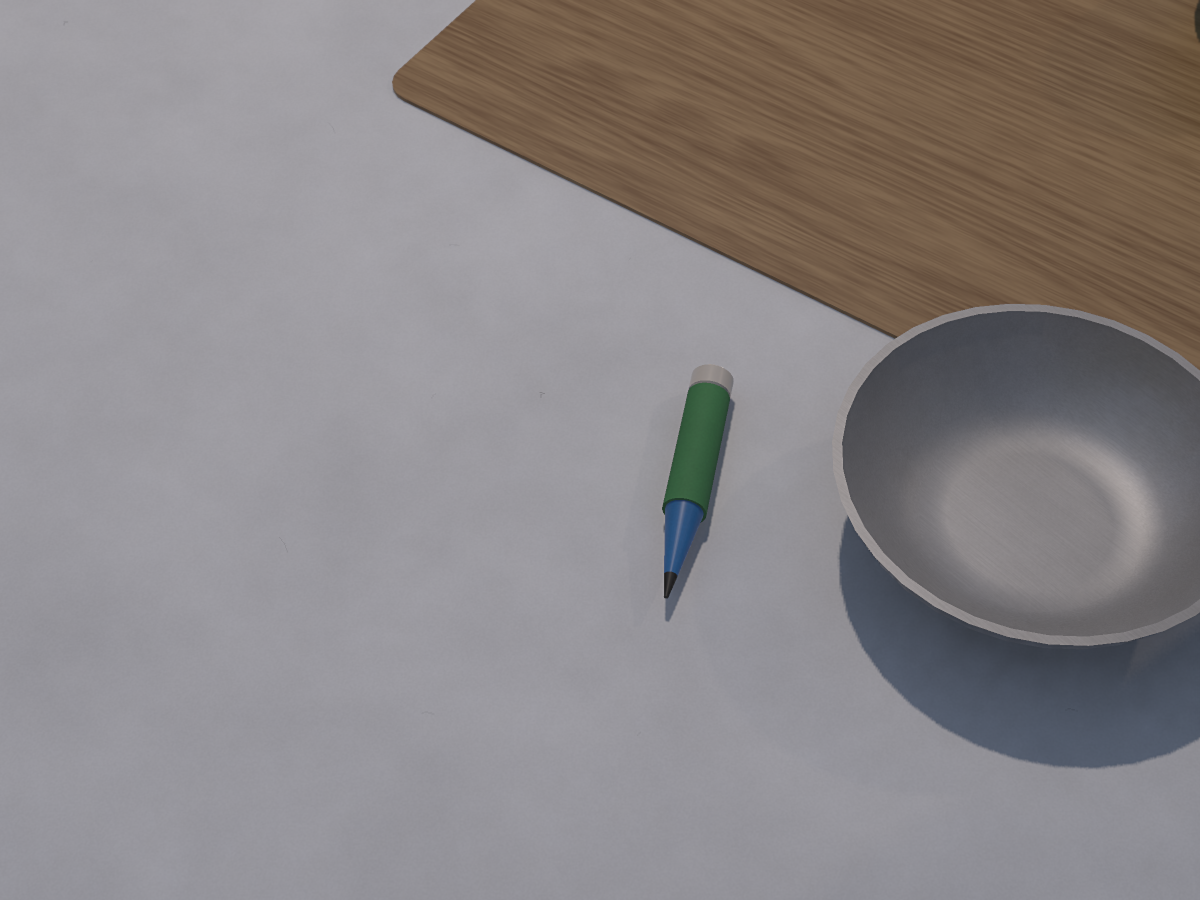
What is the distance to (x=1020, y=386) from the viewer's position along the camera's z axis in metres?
0.620

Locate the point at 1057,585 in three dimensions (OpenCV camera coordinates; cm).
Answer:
(13.8, 4.1, 58.3)

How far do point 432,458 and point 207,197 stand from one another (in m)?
0.146

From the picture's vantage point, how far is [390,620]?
0.582m

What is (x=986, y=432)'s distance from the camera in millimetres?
618

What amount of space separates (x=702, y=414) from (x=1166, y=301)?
0.562 feet

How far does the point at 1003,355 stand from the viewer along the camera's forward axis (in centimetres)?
61.8

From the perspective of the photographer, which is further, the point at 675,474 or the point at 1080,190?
the point at 1080,190

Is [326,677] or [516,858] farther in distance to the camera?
[326,677]

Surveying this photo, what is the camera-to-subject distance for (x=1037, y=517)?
0.598m

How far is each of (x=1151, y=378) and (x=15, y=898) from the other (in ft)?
1.217

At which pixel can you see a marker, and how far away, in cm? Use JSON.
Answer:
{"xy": [694, 464], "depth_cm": 60.0}

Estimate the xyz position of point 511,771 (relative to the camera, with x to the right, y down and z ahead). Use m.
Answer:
(-0.025, 0.092, 0.551)

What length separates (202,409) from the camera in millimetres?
632

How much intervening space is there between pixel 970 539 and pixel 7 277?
1.111ft

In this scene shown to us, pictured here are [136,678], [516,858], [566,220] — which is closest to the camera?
[516,858]

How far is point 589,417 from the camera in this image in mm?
630

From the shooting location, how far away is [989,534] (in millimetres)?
594
